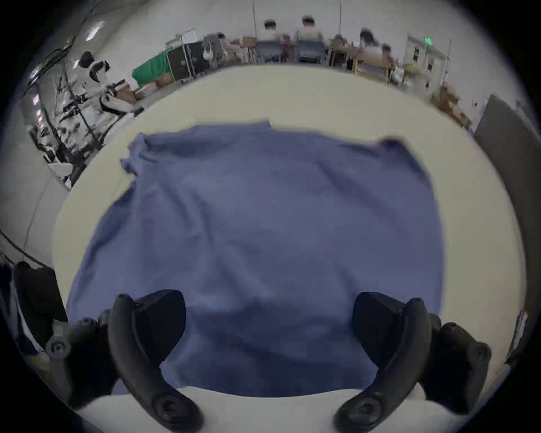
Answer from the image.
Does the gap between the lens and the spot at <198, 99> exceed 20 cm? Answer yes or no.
Yes.
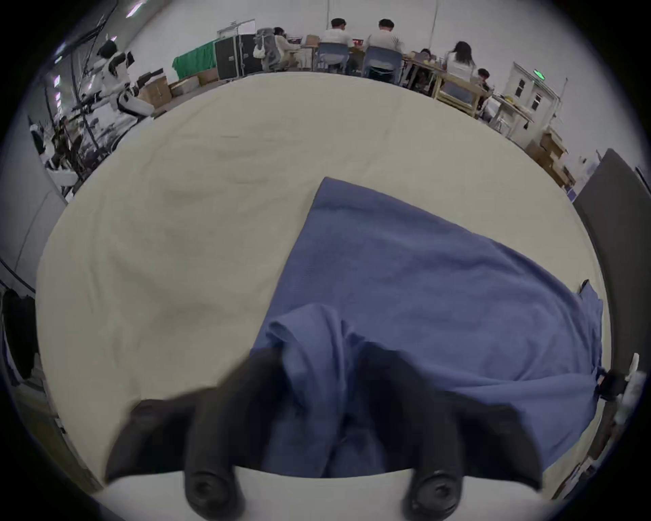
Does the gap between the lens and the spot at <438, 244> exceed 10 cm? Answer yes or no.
Yes.
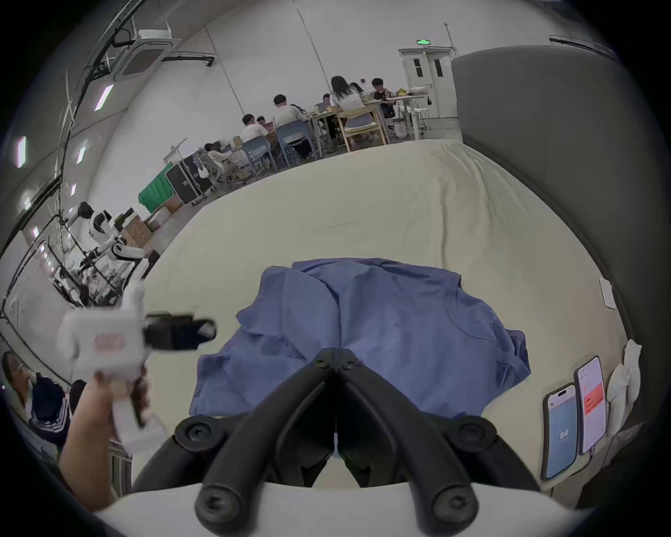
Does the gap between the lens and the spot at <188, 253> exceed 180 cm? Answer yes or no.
No.
